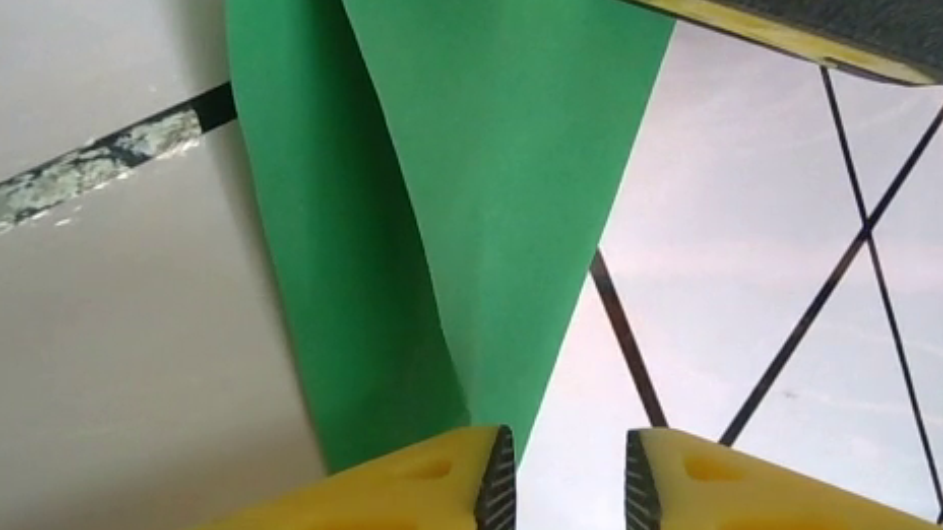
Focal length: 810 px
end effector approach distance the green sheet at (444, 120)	0.03 m
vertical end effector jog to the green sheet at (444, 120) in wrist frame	up: 0.03 m
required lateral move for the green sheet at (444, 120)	left
